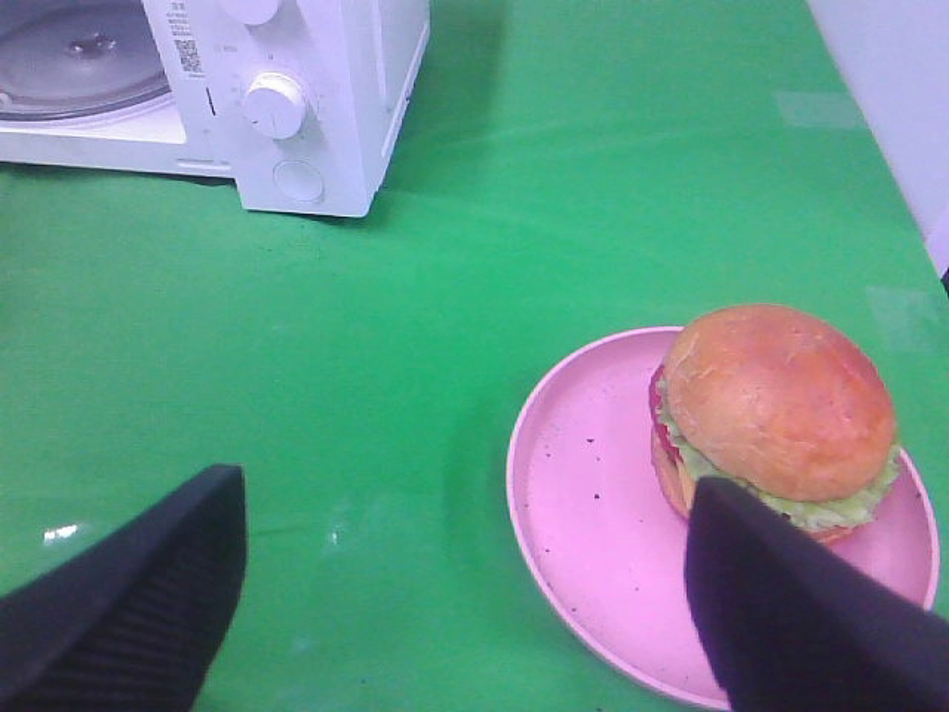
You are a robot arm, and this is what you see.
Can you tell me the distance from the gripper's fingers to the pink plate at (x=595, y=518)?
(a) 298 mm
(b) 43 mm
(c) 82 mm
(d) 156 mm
(a)
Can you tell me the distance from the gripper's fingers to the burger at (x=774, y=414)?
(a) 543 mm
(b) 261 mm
(b)
